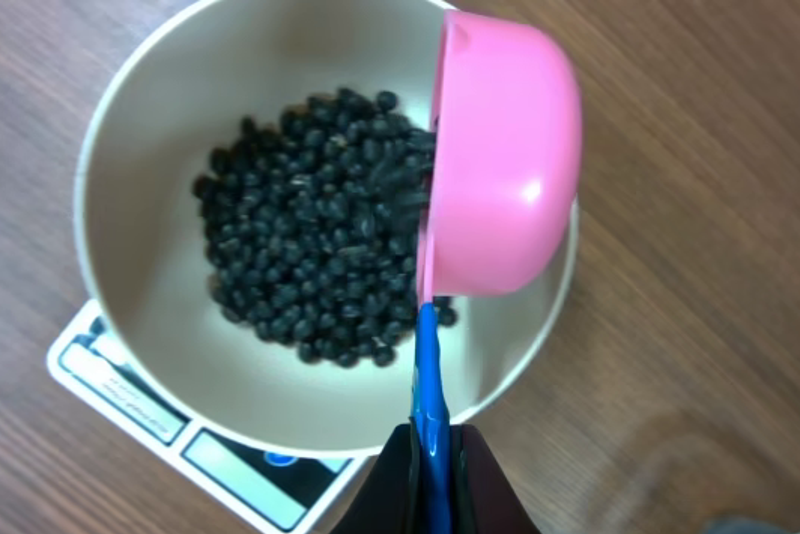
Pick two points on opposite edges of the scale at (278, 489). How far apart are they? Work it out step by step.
Real size ≈ 15.4 cm
Edges: (53, 345), (329, 504)
Size in the image = √((329 − 53)² + (504 − 345)²) = 319 px
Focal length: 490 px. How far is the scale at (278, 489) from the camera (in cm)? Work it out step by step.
Distance = focal length × real size / size in the image = 490 × 15.4 / 319 = 23.7 cm
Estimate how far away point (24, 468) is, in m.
0.241
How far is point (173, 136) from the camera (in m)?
0.189
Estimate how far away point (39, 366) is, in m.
0.244
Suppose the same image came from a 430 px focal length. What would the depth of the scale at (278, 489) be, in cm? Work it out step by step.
Distance = focal length × real size / size in the image = 430 × 15.4 / 319 = 20.8 cm
